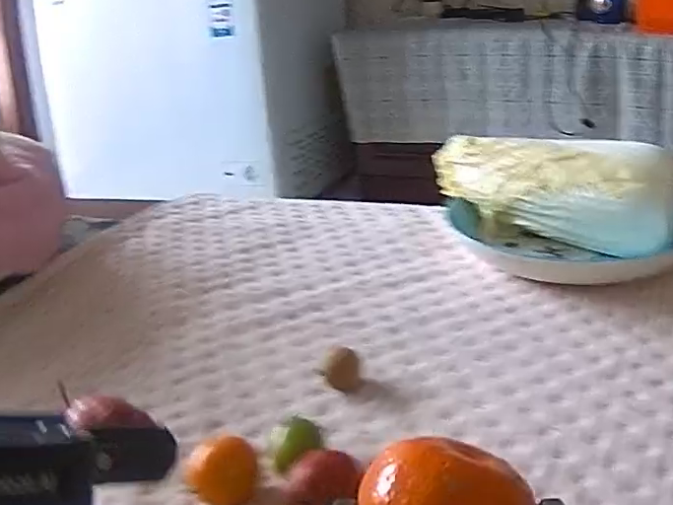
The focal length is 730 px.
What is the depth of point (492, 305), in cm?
48.4
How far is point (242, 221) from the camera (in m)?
0.66
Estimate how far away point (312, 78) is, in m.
1.99
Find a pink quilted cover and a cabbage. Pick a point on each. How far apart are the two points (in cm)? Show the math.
Pink quilted cover: at (205, 313), depth: about 49.4 cm
Cabbage: at (605, 196), depth: about 49.2 cm
Offset in the image plane: about 29.0 cm
Depth offset = 49.4 - 49.2 = 0.2 cm
Straight-line distance = sqrt(offset in the image plane^2 + depth offset^2) = sqrt(29.0^2 + 0.2^2) = 29.0 cm
